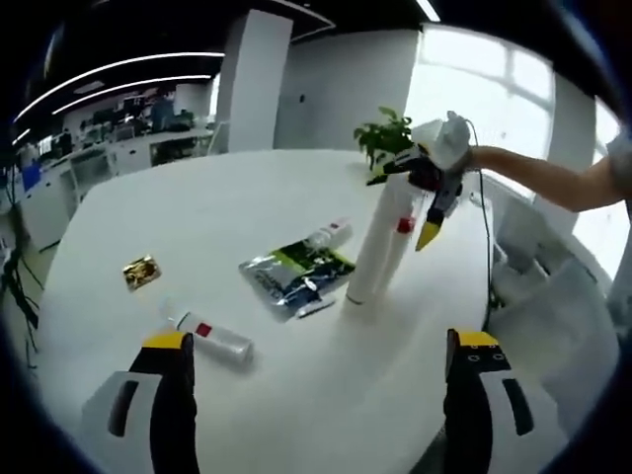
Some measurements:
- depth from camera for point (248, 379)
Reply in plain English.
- Depth: 16.8 centimetres.
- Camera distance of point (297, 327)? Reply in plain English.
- Estimated at 23.7 centimetres.
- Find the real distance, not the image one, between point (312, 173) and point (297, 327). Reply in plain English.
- Around 67.0 centimetres.
